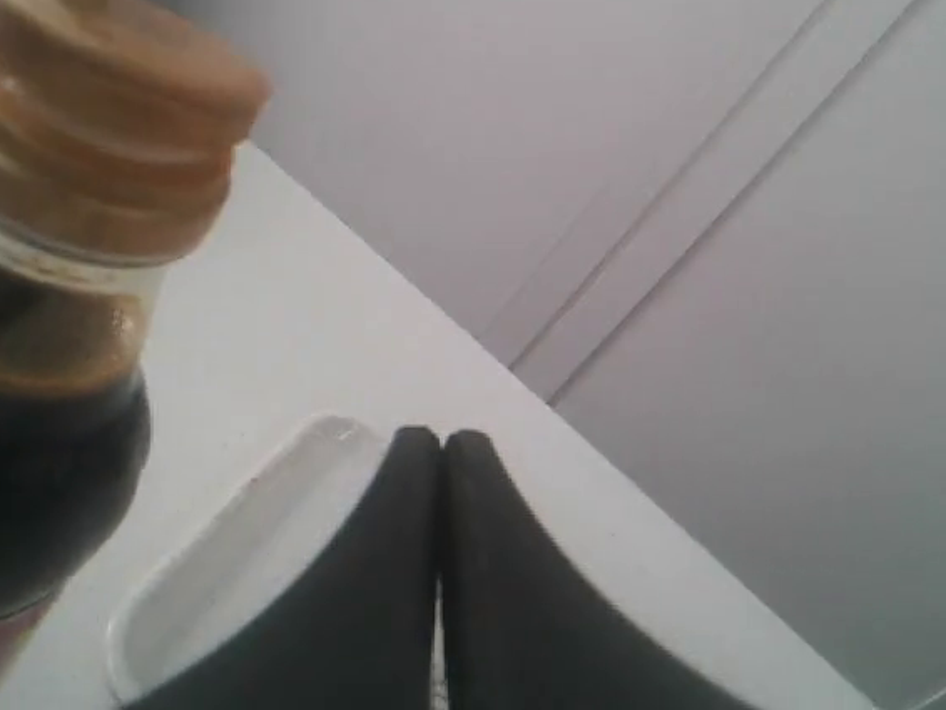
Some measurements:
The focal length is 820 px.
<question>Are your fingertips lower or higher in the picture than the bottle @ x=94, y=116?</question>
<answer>lower</answer>
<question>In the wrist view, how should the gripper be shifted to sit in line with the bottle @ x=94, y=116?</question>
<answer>1.8 inches to the left, 2.1 inches up</answer>
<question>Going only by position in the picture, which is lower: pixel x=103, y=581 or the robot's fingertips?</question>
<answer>pixel x=103, y=581</answer>
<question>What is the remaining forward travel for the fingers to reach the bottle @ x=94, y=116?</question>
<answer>approx. 0.3 inches</answer>
